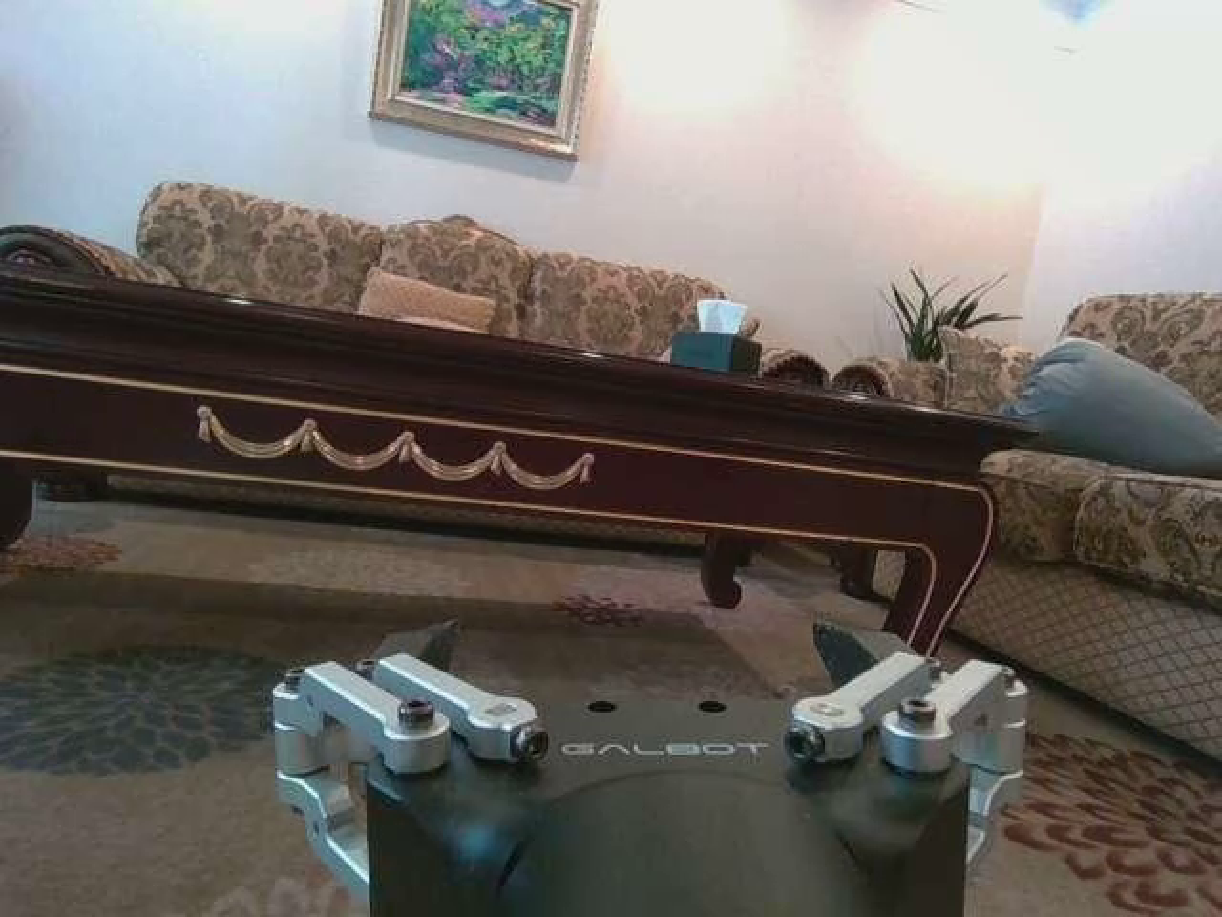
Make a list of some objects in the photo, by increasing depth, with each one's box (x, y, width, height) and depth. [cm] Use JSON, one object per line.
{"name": "floral carpet", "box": [0, 502, 1222, 415], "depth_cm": 110.3}
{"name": "dark green tissue box", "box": [670, 332, 92, 42], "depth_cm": 132.1}
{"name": "brown patterned sofa", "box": [832, 294, 390, 464], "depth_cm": 133.9}
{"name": "blue-gray pillow", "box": [1001, 338, 221, 140], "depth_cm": 162.7}
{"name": "beige cushion", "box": [939, 329, 96, 84], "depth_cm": 194.7}
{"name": "brown patterned sofa", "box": [0, 183, 827, 203], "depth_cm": 245.2}
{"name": "beige cushion", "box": [137, 183, 245, 130], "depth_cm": 245.3}
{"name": "beige cushion", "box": [357, 267, 139, 65], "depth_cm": 253.0}
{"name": "beige cushion", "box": [521, 252, 203, 107], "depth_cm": 272.6}
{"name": "gold framed painting", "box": [370, 0, 228, 159], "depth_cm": 289.4}
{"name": "green potted plant", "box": [882, 267, 136, 94], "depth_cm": 334.3}

